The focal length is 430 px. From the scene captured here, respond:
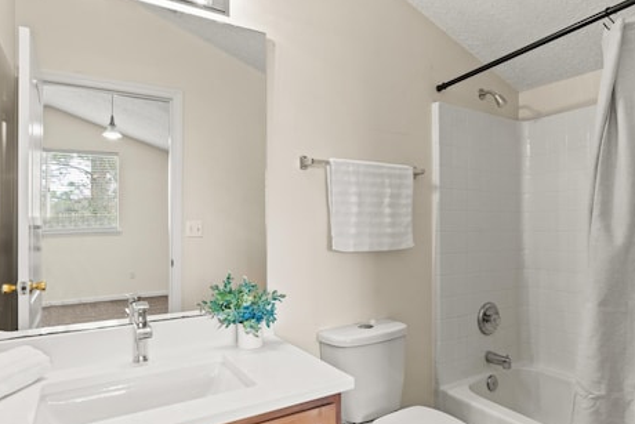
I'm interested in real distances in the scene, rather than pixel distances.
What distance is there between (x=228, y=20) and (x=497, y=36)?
140cm

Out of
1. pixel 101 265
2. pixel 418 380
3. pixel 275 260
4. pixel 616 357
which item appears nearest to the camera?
pixel 616 357

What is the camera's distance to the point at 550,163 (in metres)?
2.53

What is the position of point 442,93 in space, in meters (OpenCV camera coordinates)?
(0.67, -0.63, 2.32)

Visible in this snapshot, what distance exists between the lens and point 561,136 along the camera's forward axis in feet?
8.16

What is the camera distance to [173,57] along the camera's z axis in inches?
63.4

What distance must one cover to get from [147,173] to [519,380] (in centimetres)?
229

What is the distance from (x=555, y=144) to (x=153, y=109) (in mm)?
2179

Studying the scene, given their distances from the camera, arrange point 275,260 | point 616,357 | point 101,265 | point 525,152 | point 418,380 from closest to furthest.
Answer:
point 616,357 < point 101,265 < point 275,260 < point 418,380 < point 525,152

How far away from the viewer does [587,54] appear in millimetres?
2254

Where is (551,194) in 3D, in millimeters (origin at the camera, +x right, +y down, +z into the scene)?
(1386, -103, 2515)

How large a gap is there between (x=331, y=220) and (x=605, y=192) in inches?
39.7

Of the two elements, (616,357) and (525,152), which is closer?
(616,357)

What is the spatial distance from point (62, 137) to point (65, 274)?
0.43m

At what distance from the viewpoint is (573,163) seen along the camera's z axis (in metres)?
2.42

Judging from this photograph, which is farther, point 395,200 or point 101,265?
point 395,200

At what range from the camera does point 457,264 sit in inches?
89.9

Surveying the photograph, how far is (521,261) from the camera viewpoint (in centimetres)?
261

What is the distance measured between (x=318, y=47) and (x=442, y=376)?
1697 millimetres

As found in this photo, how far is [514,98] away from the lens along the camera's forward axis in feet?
8.85

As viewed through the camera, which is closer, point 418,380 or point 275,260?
point 275,260

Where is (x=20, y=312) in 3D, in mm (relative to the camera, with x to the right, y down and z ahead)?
(-890, 306, 1320)

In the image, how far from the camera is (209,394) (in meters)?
1.34
